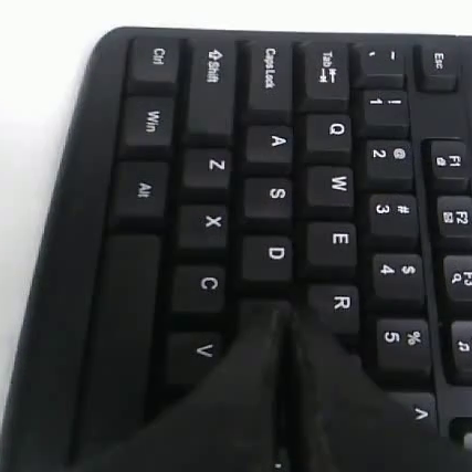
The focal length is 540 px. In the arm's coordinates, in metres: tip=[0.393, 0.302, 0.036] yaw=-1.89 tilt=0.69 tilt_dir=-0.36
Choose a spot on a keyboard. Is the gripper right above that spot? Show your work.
Keyboard: pixel (321, 172)
Spot straight below the gripper: (277, 378)
Gap right in the image ≈ 0.012 m
Gap up in the image ≈ 0.061 m
Image right, in the arm's axes = (cos(yaw), sin(yaw)) = (cos(-1.89), sin(-1.89)) = (-0.314, -0.949)
Image up, in the arm's axes = (-sin(yaw), cos(yaw)) = (0.949, -0.314)
Move = gap right * image right + gap up * image up = 0.012 * (-0.314, -0.949) + 0.061 * (0.949, -0.314) = (0.054, -0.031) m
Target = tip + move = (0.393, 0.302) + (0.054, -0.031) = (0.447, 0.271) m
Distance to move = sqrt(0.054^2 + (-0.031)^2) = 0.062 m
Lined up (within 0.02 m)? 0.062 >= 0.02, so no
